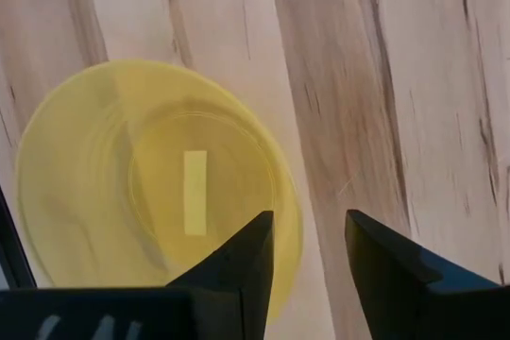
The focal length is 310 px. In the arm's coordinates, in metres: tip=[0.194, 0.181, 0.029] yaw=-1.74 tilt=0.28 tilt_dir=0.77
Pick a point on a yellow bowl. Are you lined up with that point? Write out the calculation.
Yellow bowl: at (151, 170)
Where the gripper would land: (325, 193)
Gap right in the image ≈ -0.089 m
Gap up in the image ≈ 0.007 m
Image right, in the arm's axes = (cos(yaw), sin(yaw)) = (cos(-1.74), sin(-1.74)) = (-0.168, -0.986)
Image up, in the arm's axes = (-sin(yaw), cos(yaw)) = (0.986, -0.168)
Move = gap right · image right + gap up · image up = -0.089 · (-0.168, -0.986) + 0.007 · (0.986, -0.168) = (0.022, 0.087) m
Goal = tip + move = (0.194, 0.181) + (0.022, 0.087) = (0.216, 0.268) m
Distance to move = √(0.022² + 0.087²) = 0.090 m
Lined up (within 0.02 m)? 0.090 ≥ 0.02, so no
